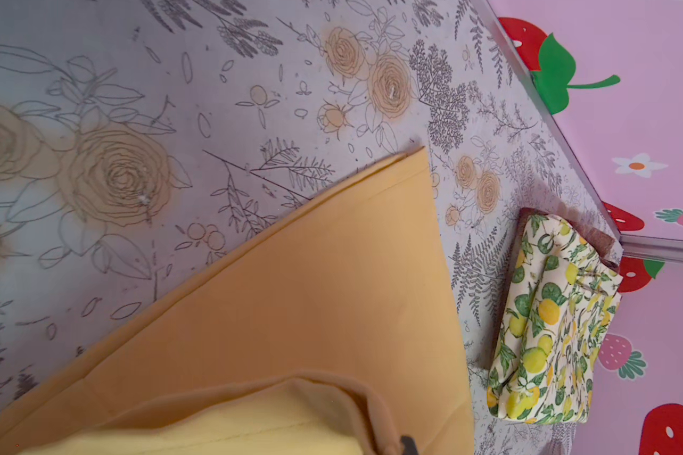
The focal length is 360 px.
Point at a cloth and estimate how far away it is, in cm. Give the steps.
Position in the image: (560, 299)
Edges: (531, 423), (578, 234)
Apparent size = √((578 − 531)² + (423 − 234)²) = 195 px
Physical size ≈ 19.0 cm
Distance from the camera = focal length × physical size / apparent size = 360 × 19.0 / 195 = 35.1 cm
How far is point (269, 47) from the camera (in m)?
0.195
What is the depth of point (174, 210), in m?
0.176
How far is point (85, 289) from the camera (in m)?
0.158
